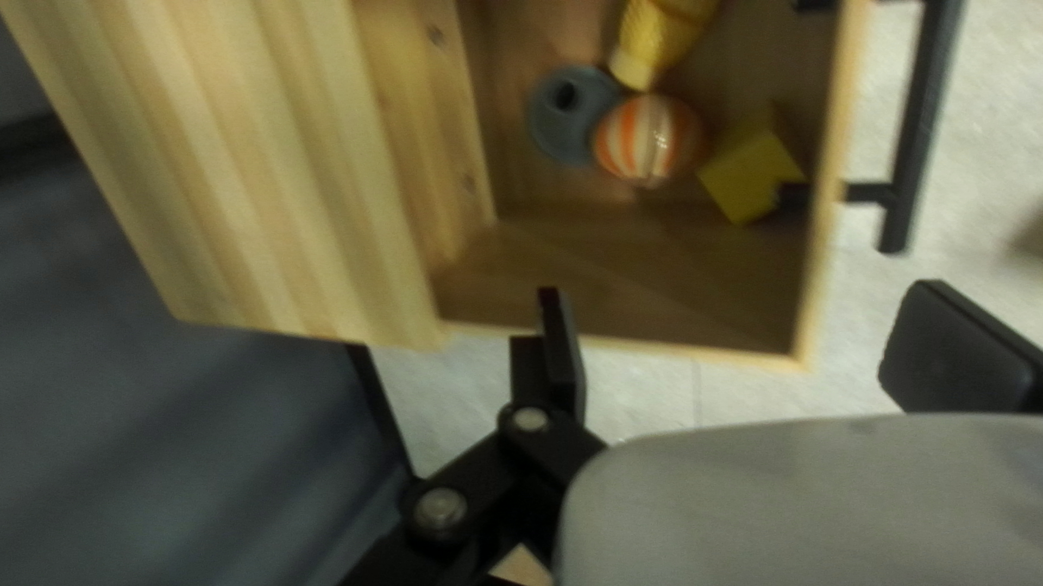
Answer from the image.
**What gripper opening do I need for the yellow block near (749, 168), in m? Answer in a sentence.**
A gripper closing on the yellow block near (749, 168) needs an opening of about 0.043m.

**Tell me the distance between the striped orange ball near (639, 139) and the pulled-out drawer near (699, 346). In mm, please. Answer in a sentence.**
The striped orange ball near (639, 139) and the pulled-out drawer near (699, 346) are 130mm apart.

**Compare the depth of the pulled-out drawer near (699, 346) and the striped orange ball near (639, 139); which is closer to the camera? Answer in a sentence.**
Of the pulled-out drawer near (699, 346) and the striped orange ball near (639, 139), the camera is closer to the pulled-out drawer.

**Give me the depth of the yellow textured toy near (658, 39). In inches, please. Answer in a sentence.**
The yellow textured toy near (658, 39) has a depth from the camera of 11.6in.

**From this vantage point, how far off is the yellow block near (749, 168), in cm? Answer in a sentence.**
In this image, the depth of the yellow block near (749, 168) is roughly 28.9cm.

